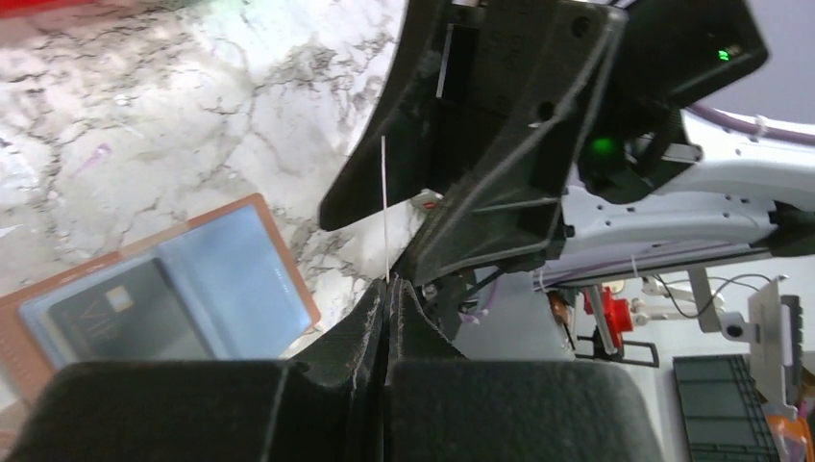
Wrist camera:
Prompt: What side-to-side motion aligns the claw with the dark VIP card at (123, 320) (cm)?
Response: left 13.3

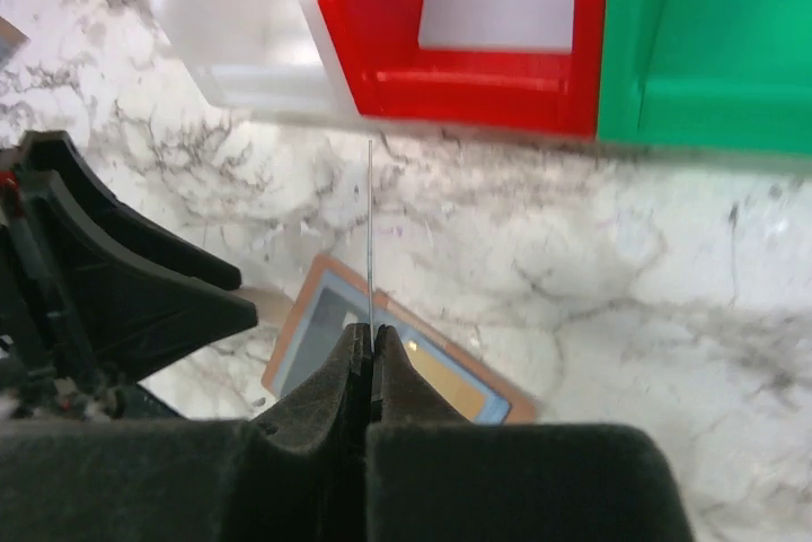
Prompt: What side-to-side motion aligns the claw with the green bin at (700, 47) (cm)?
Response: right 13.6

